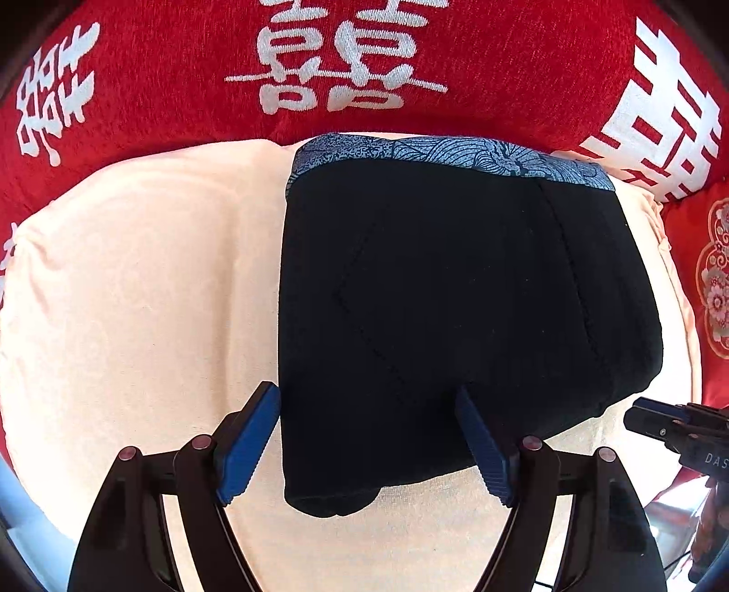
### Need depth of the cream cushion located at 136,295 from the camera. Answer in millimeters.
about 179 millimeters

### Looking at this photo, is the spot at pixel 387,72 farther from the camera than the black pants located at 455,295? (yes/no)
yes

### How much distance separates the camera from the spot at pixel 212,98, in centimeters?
about 17.1 centimeters

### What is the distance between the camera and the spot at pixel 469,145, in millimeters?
about 151 millimeters

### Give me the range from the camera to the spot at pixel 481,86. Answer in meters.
about 0.165 meters

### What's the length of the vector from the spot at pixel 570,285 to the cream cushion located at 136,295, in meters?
about 0.316 meters

